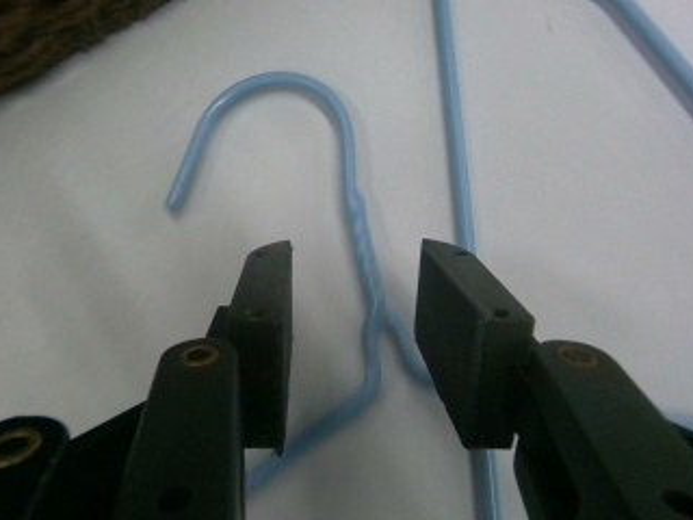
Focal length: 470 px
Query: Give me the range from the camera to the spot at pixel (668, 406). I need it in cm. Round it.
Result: 12 cm
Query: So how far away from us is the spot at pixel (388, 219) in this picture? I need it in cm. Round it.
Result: 14 cm
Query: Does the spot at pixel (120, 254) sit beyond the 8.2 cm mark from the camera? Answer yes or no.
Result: yes
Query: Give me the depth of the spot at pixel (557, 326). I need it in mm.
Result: 129 mm
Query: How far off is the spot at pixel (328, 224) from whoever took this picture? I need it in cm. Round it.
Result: 14 cm
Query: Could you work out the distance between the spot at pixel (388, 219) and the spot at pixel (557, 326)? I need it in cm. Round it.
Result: 5 cm
